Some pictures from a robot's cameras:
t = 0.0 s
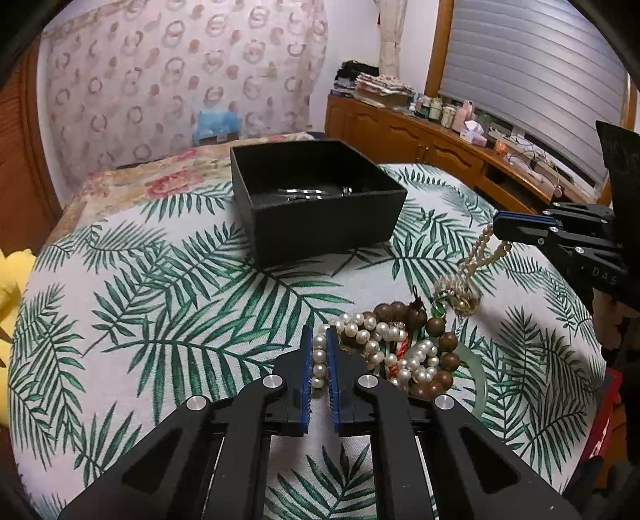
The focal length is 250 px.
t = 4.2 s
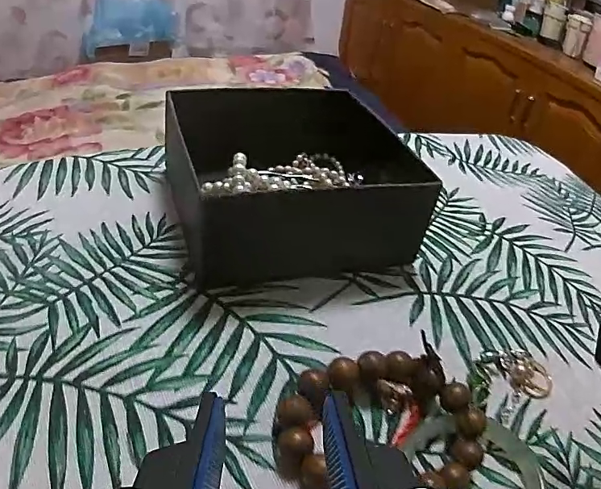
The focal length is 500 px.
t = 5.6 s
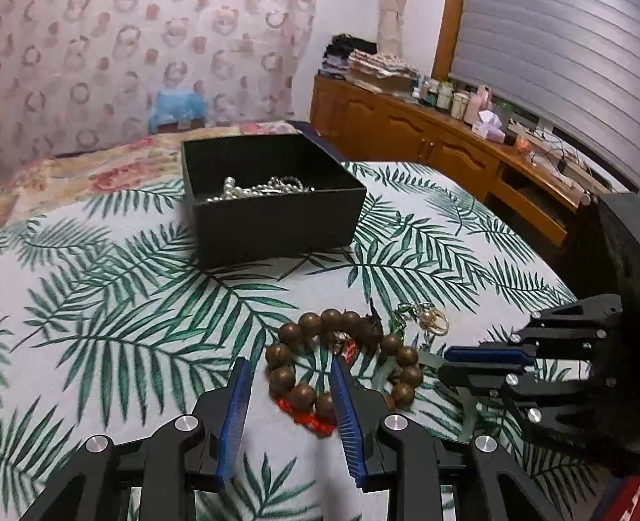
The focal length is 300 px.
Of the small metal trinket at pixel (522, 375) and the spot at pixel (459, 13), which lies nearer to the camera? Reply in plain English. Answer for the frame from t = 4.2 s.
Should be the small metal trinket at pixel (522, 375).
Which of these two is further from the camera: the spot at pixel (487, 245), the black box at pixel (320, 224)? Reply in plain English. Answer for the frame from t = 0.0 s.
My answer is the spot at pixel (487, 245).
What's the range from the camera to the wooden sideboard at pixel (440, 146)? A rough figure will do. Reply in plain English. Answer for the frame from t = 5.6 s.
It's about 1.30 meters away.
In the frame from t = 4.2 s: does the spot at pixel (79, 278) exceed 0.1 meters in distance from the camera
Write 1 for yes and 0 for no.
1
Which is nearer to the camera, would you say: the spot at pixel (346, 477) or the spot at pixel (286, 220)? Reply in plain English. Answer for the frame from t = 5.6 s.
Closer: the spot at pixel (346, 477)
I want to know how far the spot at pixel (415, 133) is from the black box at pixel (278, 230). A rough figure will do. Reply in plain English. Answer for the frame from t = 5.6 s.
The distance is about 1.45 meters.
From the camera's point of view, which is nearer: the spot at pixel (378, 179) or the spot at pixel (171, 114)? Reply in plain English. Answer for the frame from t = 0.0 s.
The spot at pixel (378, 179) is closest.
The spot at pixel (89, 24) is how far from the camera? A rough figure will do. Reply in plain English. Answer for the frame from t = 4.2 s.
1.75 meters, roughly.
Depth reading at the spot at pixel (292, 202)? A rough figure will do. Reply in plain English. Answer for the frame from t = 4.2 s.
I'd say 0.23 meters.
